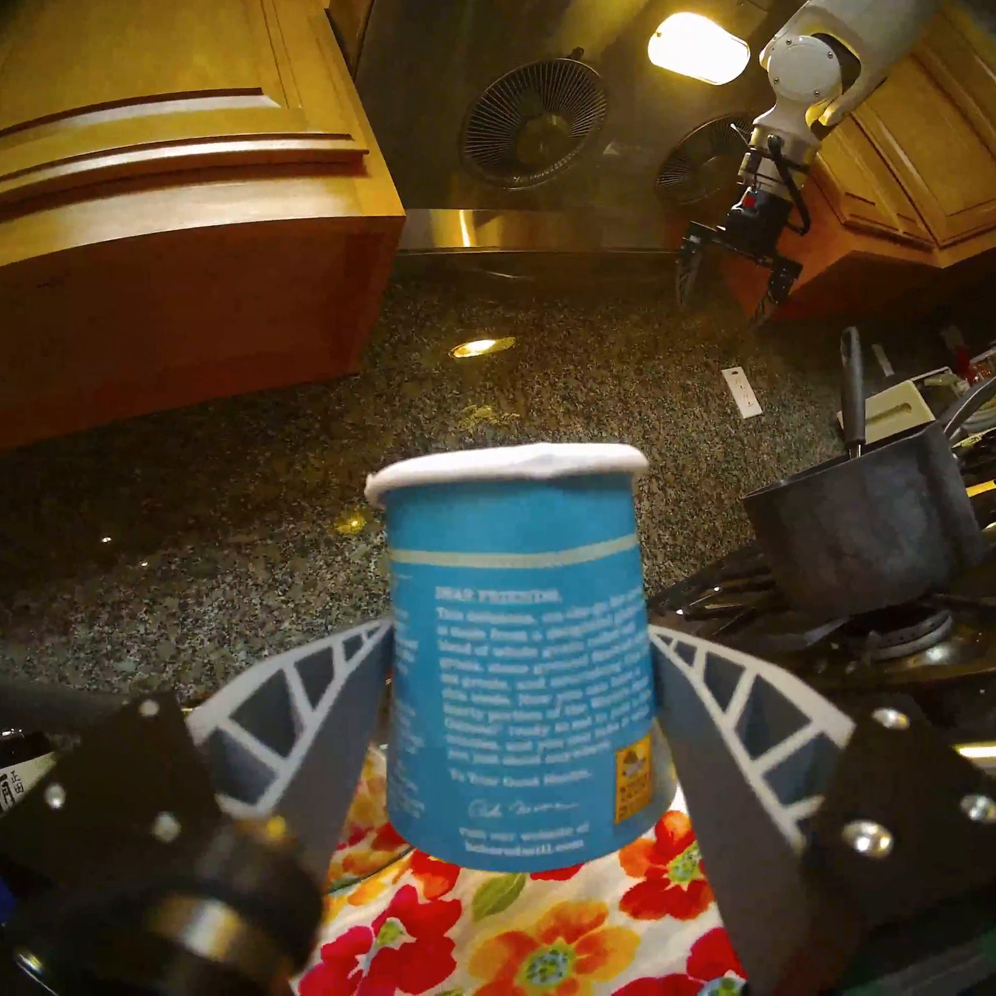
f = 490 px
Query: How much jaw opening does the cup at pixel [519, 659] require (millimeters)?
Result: 53
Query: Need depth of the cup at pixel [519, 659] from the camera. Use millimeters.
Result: 87
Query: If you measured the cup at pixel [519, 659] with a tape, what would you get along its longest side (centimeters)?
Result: 7.8
